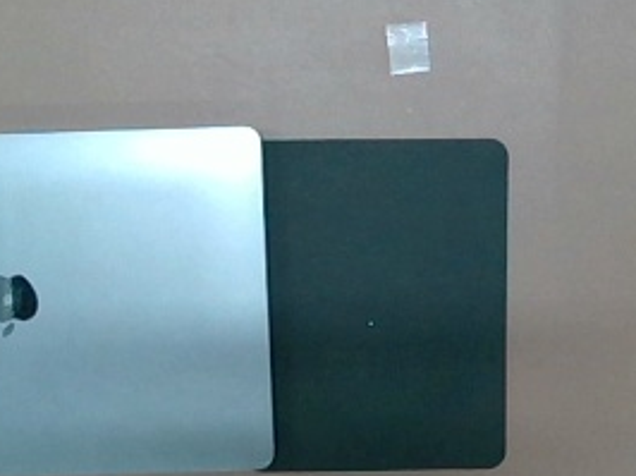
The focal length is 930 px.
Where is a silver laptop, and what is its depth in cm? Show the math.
Location: (37, 302)
Opposite edges: (9, 134), (20, 475)
Span in pixels = √((20 - 9)² + (475 - 134)²) = 341 px
True span ≈ 20.9 cm
Depth = focal length × true span / span in pixels = 930 × 20.9 / 341 = 57.0 cm
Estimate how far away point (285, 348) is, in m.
0.573
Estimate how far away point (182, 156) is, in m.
0.551
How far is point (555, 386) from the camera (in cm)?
58.2
